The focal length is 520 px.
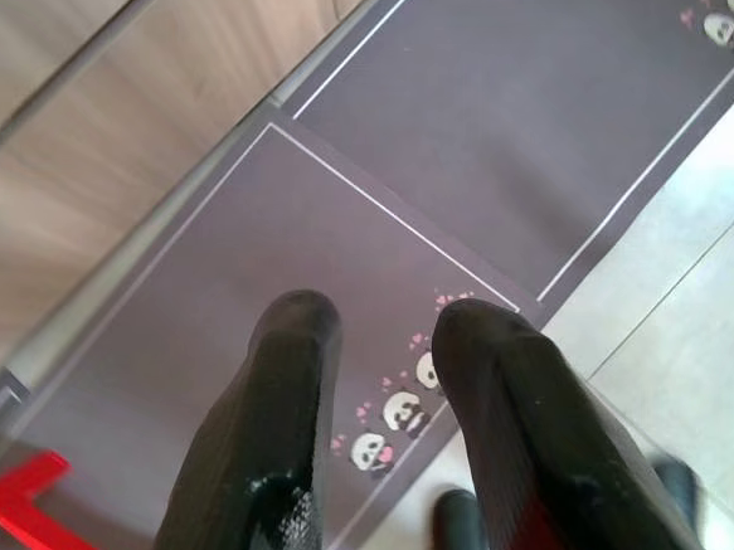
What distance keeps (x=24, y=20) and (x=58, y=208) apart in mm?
219

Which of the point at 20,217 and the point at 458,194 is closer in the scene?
the point at 20,217

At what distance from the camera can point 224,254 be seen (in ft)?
2.270

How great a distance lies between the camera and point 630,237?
69.5cm

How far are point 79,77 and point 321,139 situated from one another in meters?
0.343

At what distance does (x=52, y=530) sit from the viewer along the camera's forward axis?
1.734ft

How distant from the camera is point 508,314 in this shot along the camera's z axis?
0.289ft

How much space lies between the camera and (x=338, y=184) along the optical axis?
70.5 cm

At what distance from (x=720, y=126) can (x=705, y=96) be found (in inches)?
1.87

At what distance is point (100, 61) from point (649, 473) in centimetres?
49.7

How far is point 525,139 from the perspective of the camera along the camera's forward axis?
2.338ft

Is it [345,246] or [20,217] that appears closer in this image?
[20,217]

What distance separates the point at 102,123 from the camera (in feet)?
1.596

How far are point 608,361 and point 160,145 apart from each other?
624 millimetres

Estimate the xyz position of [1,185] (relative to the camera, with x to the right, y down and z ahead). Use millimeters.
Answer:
(-323, -79, 442)

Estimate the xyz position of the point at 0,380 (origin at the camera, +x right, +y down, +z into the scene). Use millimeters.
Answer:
(-489, 141, 663)

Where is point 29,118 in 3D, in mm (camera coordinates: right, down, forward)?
(-280, -130, 416)

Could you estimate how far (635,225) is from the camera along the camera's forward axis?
2.288 feet

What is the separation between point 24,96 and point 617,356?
70.5 centimetres

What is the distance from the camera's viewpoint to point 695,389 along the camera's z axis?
2.167ft

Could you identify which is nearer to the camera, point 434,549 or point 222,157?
point 434,549
